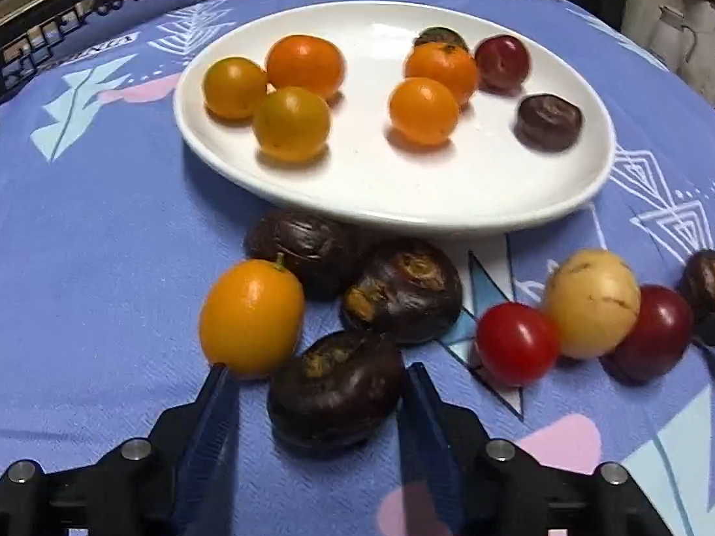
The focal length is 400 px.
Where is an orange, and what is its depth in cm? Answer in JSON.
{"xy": [251, 314], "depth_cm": 11.9}
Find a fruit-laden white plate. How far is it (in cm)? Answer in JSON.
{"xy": [484, 181], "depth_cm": 18.4}
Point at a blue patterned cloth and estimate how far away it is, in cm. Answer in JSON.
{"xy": [45, 267], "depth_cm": 17.8}
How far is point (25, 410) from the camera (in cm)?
13.2
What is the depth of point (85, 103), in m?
0.28
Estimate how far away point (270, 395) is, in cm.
11.5
